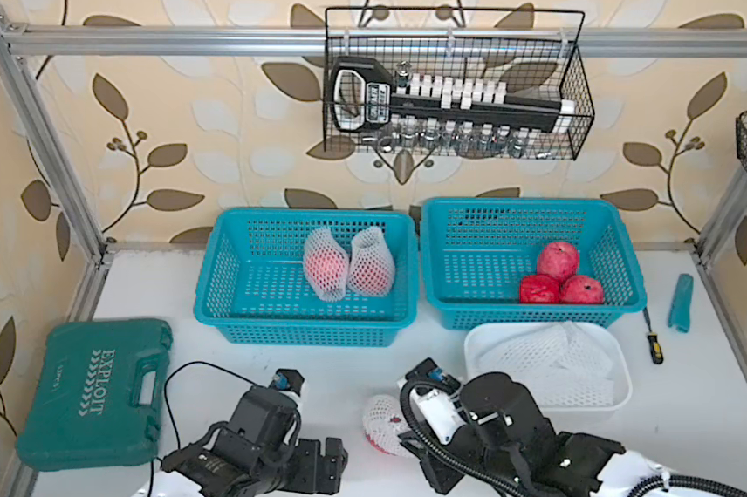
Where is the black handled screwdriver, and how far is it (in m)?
(657, 353), 1.062 m
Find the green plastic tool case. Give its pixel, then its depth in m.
(99, 398), 0.965 m
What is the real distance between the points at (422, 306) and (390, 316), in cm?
11.1
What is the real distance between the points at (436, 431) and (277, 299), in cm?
51.1
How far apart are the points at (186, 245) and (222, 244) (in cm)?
14.3
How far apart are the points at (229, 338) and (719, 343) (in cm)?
82.7
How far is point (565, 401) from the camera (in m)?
0.96
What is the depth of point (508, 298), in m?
1.15
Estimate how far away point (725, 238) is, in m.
1.22
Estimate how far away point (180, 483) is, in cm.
59.5
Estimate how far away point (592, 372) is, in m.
1.01
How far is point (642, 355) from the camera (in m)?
1.07
